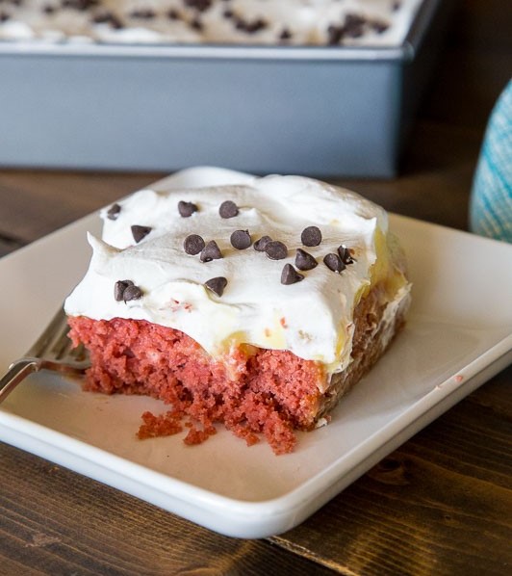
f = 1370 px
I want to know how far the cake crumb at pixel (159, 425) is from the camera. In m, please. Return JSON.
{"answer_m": 0.404}
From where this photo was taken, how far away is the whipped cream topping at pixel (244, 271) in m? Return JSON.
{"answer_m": 0.401}
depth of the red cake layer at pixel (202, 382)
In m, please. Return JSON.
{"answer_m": 0.414}
